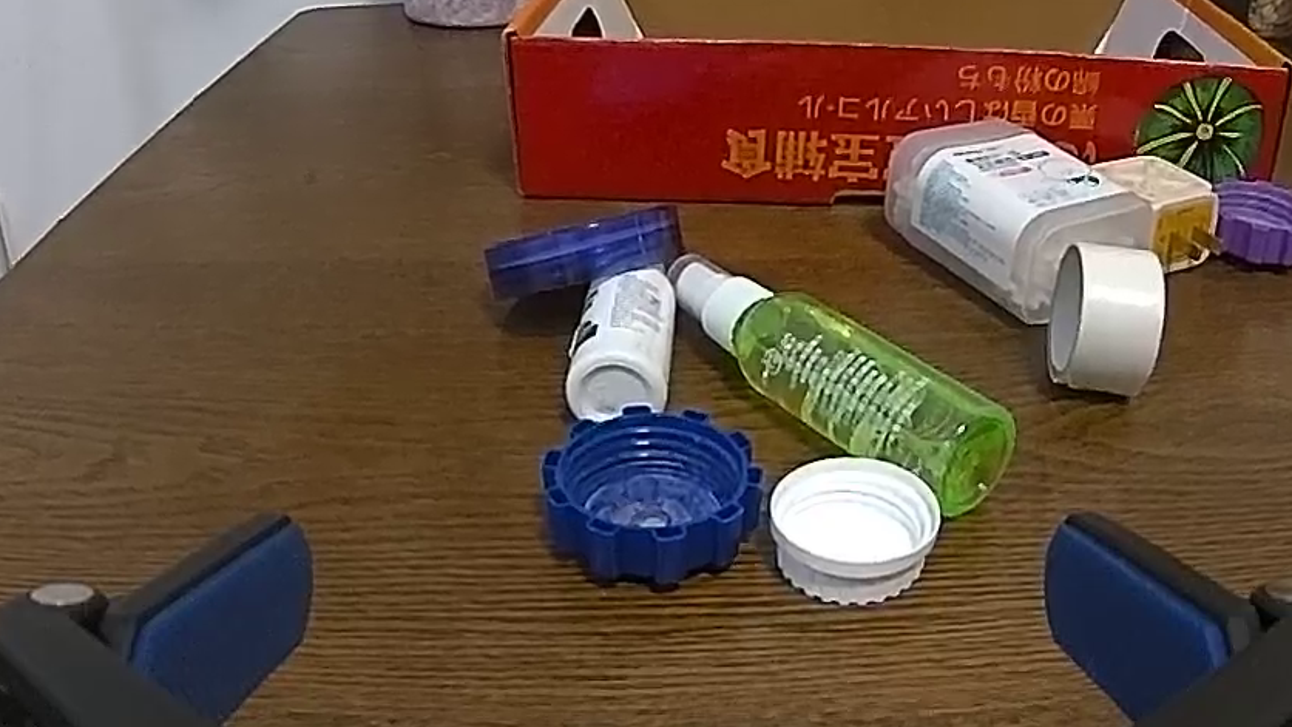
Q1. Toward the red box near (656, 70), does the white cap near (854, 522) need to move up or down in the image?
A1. Up.

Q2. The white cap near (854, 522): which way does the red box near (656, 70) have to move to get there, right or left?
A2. Right.

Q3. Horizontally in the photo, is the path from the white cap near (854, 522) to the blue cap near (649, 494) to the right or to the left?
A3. Left.

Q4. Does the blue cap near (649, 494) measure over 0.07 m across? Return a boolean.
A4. False

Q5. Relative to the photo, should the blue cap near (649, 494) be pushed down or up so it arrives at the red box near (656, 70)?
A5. Up.

